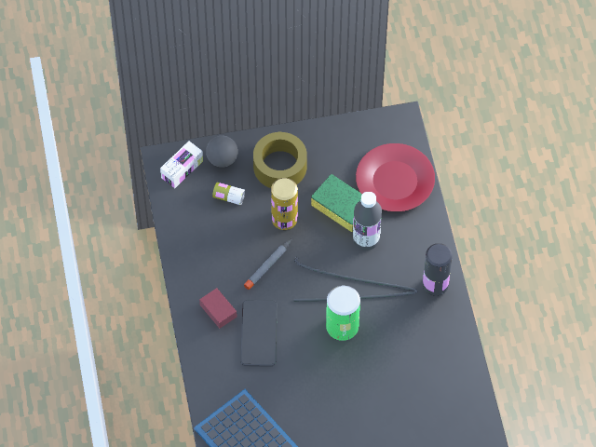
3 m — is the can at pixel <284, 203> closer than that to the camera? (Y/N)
N.
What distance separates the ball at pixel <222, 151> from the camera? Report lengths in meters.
~4.62 m.
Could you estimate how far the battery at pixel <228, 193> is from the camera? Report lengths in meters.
~4.60 m.
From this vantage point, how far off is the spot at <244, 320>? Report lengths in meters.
~4.49 m.
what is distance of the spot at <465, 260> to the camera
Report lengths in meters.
~5.62 m.
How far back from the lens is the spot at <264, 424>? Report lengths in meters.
~4.37 m.
